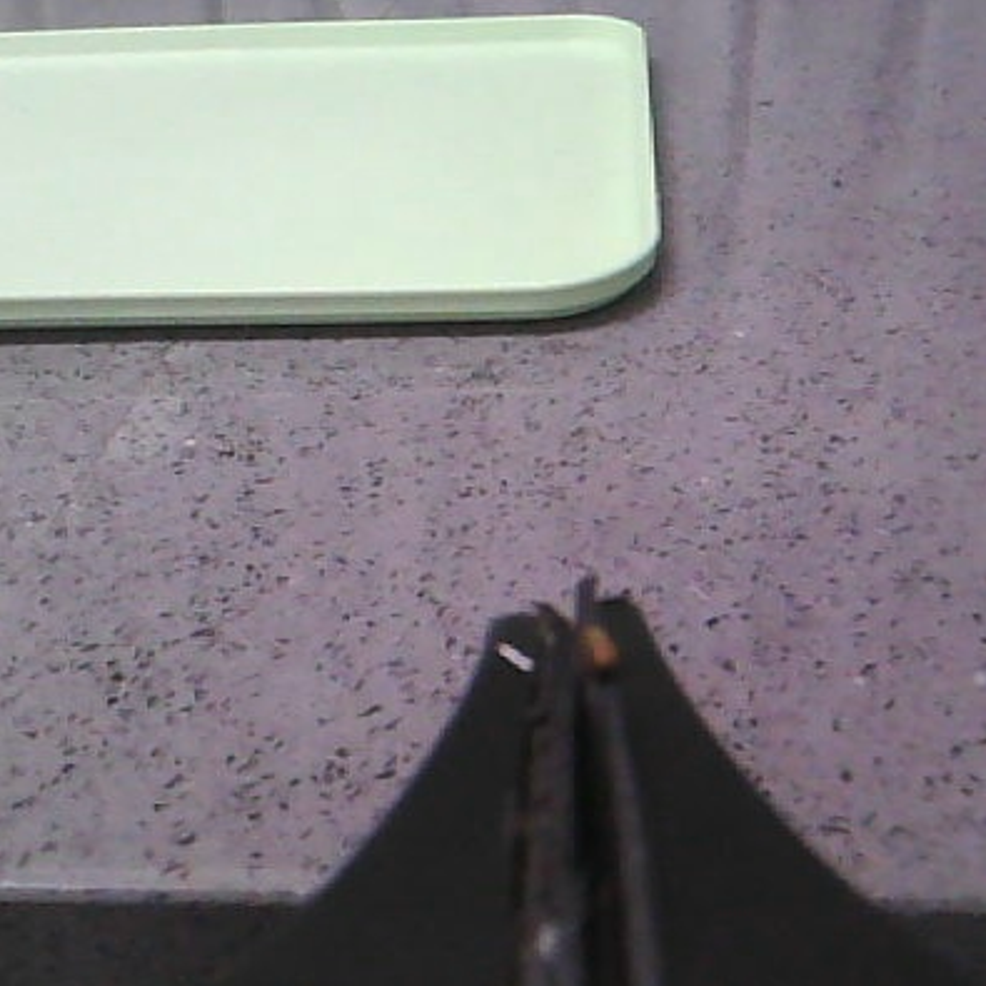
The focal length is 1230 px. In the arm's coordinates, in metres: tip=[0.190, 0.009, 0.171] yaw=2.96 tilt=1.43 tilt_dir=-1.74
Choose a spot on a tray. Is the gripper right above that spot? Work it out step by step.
Tray: pixel (445, 165)
Where the gripper would land: below the picture
Error right in the picture ≈ -0.044 m
Error up in the picture ≈ 0.312 m
Picture right, in the arm's axes = (cos(yaw), sin(yaw)) = (cos(2.96), sin(2.96)) = (-0.984, 0.181)
Picture up, in the arm's axes = (-sin(yaw), cos(yaw)) = (-0.181, -0.984)
Move = error right × picture right + error up × picture up = -0.044 × (-0.984, 0.181) + 0.312 × (-0.181, -0.984) = (-0.013, -0.315) m
Target = tip + move = (0.190, 0.009) + (-0.013, -0.315) = (0.177, -0.306) m
Length of the move = √((-0.013)² + (-0.315)²) = 0.315 m
Lined up (within 0.02 m)? 0.315 ≥ 0.02, so no
